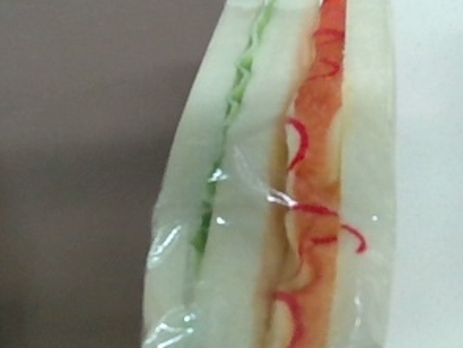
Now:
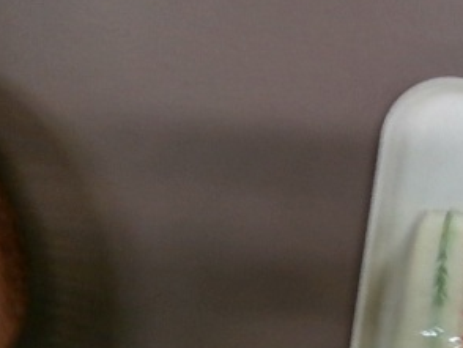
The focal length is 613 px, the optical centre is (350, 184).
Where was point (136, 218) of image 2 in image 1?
out of view
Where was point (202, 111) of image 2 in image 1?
out of view
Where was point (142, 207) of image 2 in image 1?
out of view
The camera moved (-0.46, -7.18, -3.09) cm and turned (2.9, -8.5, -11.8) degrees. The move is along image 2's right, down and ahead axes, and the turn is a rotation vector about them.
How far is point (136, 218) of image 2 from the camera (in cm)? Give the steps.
Match in image 1: out of view, so can't triangulate
Estimated depth: about 36.7 cm
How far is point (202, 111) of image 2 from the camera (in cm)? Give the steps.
Match in image 1: out of view, so can't triangulate
Estimated depth: about 34.6 cm
